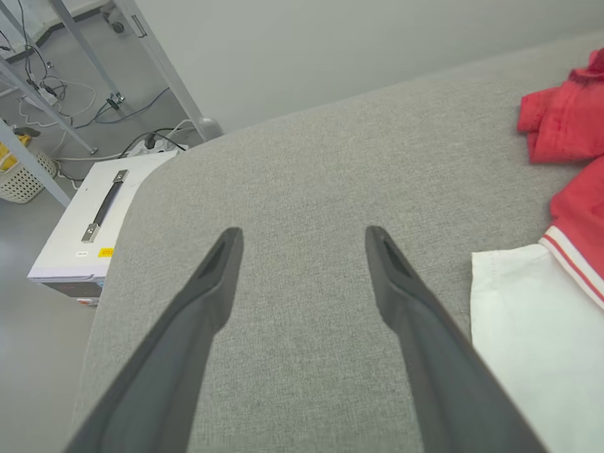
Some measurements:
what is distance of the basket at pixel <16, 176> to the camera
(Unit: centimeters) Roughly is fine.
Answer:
100 cm
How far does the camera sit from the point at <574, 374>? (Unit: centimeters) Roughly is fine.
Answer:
18 cm
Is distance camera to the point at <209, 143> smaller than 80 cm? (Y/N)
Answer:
Y
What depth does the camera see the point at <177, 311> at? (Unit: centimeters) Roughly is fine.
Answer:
7 cm
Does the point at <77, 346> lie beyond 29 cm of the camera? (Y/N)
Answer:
Y
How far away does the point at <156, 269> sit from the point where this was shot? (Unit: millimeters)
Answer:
300 mm
